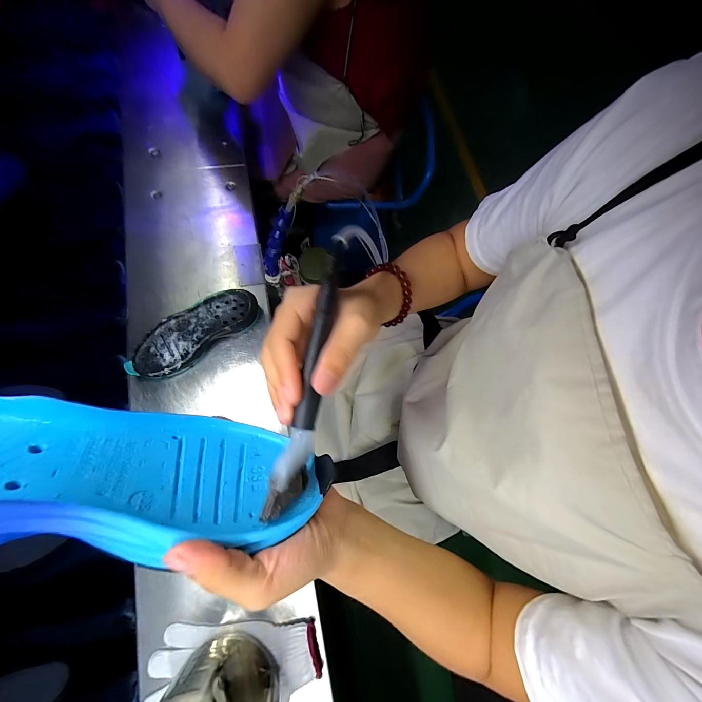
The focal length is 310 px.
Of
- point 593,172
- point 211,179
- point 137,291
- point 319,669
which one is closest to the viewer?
point 593,172

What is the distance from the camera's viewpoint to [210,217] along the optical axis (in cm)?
60.8

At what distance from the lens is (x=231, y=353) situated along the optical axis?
20.93 inches

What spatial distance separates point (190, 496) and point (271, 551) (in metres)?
0.06

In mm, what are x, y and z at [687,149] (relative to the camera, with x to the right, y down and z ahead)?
(157, -94, 145)

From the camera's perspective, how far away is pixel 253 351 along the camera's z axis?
542 millimetres

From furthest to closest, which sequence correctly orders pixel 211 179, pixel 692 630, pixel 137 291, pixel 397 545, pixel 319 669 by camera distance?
pixel 211 179, pixel 137 291, pixel 319 669, pixel 397 545, pixel 692 630

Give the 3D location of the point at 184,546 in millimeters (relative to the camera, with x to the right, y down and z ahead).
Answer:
(-78, 91, 145)

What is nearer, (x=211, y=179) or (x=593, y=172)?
(x=593, y=172)

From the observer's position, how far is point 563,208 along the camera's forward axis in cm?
19.5

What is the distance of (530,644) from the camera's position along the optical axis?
0.20 m

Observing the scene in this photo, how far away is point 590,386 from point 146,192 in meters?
0.76

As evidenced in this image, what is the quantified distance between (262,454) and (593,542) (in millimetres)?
193

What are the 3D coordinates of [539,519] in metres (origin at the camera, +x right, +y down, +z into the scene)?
(0.104, 0.093, 0.172)

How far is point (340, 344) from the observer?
0.637 ft

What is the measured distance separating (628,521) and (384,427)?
0.29 m

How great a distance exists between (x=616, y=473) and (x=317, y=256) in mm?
573

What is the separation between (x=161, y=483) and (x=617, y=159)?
30.9 centimetres

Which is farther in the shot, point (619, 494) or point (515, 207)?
point (515, 207)

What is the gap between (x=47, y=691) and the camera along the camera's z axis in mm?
420

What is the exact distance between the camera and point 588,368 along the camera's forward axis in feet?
0.52

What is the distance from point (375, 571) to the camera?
0.21 m

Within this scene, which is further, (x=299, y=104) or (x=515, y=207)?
(x=299, y=104)
